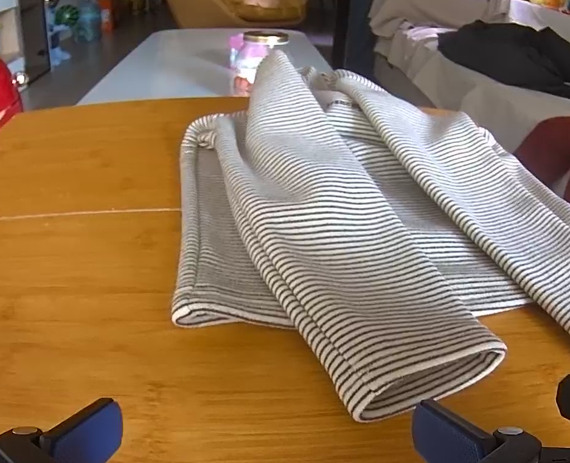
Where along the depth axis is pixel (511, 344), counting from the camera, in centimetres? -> ~22.8 cm.
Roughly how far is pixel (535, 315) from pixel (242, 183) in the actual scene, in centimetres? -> ~19.9 cm.
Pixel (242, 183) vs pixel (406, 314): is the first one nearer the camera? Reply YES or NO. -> NO.
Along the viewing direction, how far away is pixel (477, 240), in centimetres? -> ~28.2 cm.
